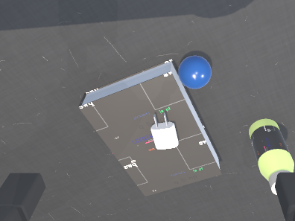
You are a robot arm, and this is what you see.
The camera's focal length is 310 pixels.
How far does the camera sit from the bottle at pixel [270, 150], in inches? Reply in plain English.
The depth of the bottle at pixel [270, 150] is 14.4 inches.
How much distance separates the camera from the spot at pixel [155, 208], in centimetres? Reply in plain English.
The estimated depth of the spot at pixel [155, 208] from the camera is 54.7 centimetres.
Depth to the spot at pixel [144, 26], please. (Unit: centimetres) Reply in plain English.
Seen from the camera, the spot at pixel [144, 26] lies at a depth of 35.6 centimetres.
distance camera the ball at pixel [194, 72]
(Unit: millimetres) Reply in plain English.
Along the camera's viewing axis, the ball at pixel [194, 72] is 342 millimetres out.
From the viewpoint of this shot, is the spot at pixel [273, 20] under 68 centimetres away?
Yes
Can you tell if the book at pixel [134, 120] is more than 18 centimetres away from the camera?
Yes
